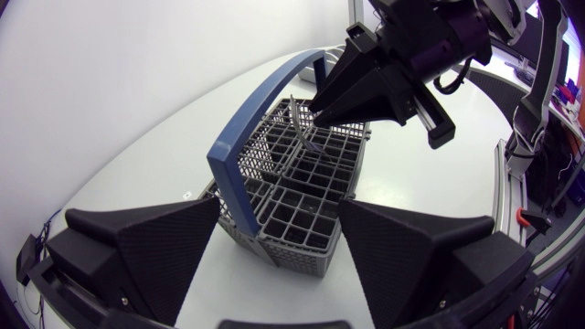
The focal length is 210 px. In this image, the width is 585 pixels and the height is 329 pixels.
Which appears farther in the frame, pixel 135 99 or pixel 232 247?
pixel 135 99

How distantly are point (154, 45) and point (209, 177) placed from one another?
1.563 ft

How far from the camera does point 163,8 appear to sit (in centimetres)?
45.9

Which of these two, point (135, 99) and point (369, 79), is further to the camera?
point (135, 99)

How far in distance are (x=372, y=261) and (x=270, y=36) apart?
0.928 m

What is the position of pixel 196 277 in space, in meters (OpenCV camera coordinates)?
(-0.132, 0.193, 0.248)

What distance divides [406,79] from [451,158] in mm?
325

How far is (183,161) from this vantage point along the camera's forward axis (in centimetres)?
44.7

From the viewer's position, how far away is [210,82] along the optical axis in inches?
28.26

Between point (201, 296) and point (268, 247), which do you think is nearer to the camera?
point (268, 247)

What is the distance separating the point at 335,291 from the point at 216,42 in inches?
31.10

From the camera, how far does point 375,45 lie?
15.6cm

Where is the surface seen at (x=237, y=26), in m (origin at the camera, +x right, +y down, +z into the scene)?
(-0.180, -0.474, 0.685)

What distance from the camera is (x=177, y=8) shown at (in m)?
0.495

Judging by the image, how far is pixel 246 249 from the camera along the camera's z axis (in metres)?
0.276

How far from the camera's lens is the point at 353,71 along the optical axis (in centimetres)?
17.8

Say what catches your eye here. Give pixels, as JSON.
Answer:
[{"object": "utensil", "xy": [296, 126]}]

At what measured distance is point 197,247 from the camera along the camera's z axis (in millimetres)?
77
